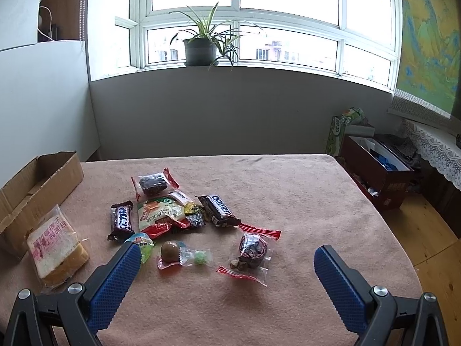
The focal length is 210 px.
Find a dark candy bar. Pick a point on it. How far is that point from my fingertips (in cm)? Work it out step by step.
Where the fingertips would meet: pixel (227, 242), depth ~ 12.9 cm
Dark candy bar: pixel (220, 211), depth ~ 28.9 cm
Forward = object depth - fingertip depth = 28.9 - 12.9 = 16.0 cm
Right of the fingertips ~ -0.9 cm
Down from the fingertips ~ 0.0 cm
Total distance = sqrt(forward**2 + right**2 + down**2) = sqrt(16.0**2 + (-0.9)**2 + 0.0**2) = 16.0 cm
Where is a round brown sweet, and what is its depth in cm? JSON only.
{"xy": [172, 252], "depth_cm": 23.6}
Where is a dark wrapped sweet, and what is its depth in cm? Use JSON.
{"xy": [252, 252], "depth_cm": 22.1}
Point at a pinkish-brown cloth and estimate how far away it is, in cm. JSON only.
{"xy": [293, 201], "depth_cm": 34.1}
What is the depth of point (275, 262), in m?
0.239
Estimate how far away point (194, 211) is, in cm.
31.1
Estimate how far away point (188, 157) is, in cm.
46.6
